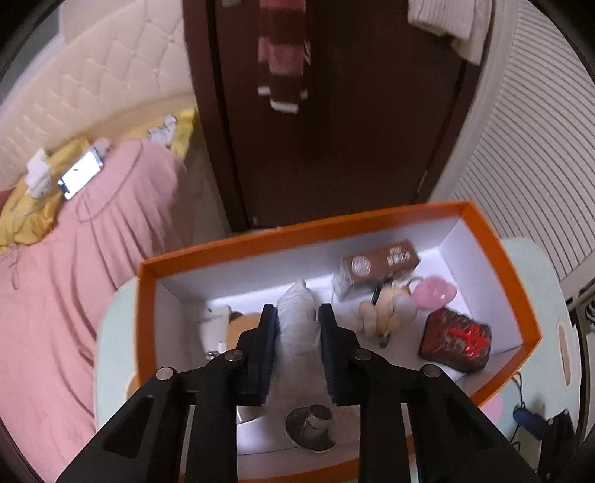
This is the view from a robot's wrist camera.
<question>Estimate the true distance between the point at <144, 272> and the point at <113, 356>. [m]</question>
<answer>0.11</answer>
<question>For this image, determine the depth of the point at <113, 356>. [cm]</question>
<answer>14</answer>
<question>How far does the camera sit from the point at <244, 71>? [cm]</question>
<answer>42</answer>
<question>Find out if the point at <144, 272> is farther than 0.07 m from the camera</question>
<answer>Yes.</answer>
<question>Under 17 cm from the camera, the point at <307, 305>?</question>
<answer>Yes.</answer>
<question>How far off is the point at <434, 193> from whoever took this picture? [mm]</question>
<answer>772</answer>
